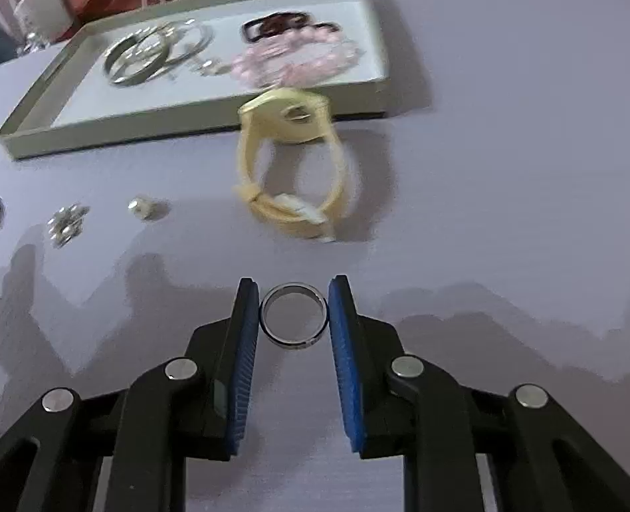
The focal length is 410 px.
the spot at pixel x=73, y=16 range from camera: 57.3 centimeters
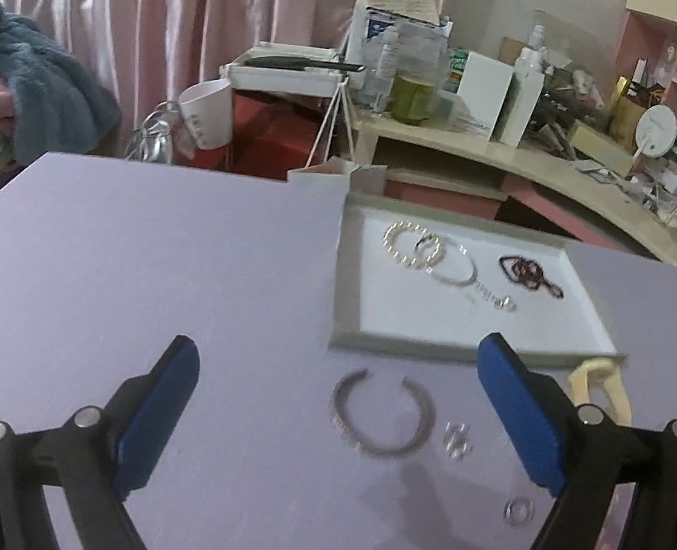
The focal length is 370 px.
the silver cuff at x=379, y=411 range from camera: 24.3 centimeters
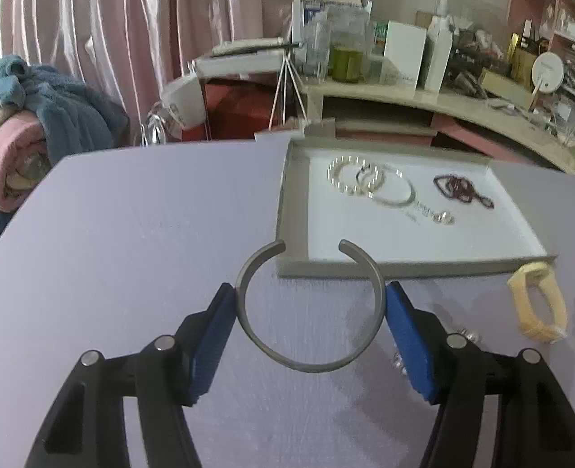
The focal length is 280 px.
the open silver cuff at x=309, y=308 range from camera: 20.4 centimeters
